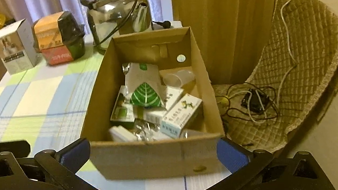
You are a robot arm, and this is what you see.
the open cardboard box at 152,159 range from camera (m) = 0.294
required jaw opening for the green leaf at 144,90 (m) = 0.053
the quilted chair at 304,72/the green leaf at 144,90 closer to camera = green leaf
